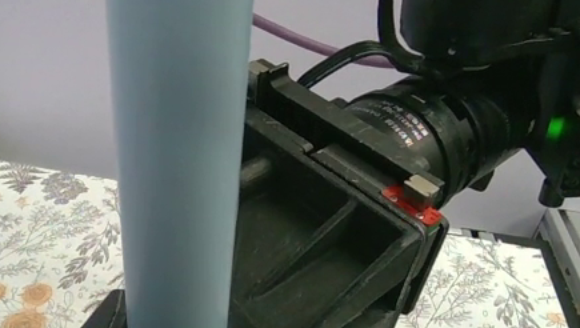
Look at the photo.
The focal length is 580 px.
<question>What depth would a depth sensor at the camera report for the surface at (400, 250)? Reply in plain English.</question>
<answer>The surface at (400, 250) appears at a camera distance of 178 mm.</answer>
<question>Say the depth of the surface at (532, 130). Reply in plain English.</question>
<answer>The depth of the surface at (532, 130) is 272 mm.</answer>
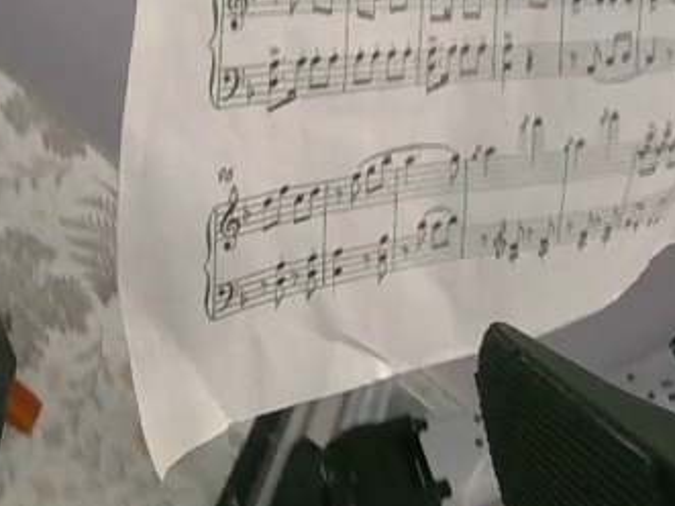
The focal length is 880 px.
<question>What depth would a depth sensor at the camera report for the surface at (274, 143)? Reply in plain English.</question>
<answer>The surface at (274, 143) appears at a camera distance of 162 mm.</answer>
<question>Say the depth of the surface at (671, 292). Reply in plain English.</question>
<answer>The depth of the surface at (671, 292) is 814 mm.</answer>
